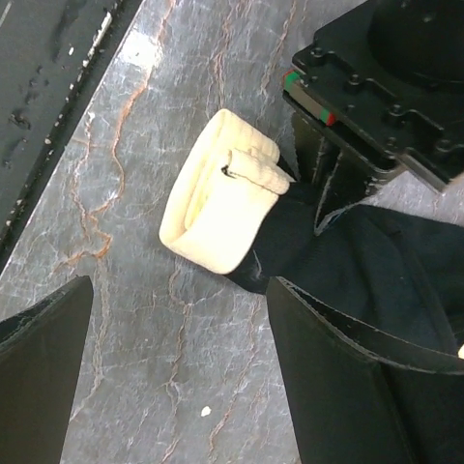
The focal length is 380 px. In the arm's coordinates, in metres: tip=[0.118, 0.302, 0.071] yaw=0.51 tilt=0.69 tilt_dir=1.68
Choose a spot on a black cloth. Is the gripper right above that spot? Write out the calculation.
Black cloth: at (412, 275)
Going straight down, the gripper lands at: (145, 245)
Error right in the picture ≈ 0.162 m
Error up in the picture ≈ -0.026 m
Picture right, in the arm's axes = (cos(yaw), sin(yaw)) = (cos(0.51), sin(0.51)) = (0.873, 0.488)
Picture up, in the arm's axes = (-sin(yaw), cos(yaw)) = (-0.488, 0.873)
Move = error right × picture right + error up × picture up = 0.162 × (0.873, 0.488) + (-0.026) × (-0.488, 0.873) = (0.154, 0.056) m
New position = tip + move = (0.118, 0.302) + (0.154, 0.056) = (0.272, 0.358) m
Length of the move = √(0.154² + 0.056²) = 0.164 m
Lined up (within 0.02 m)? 0.164 ≥ 0.02, so no
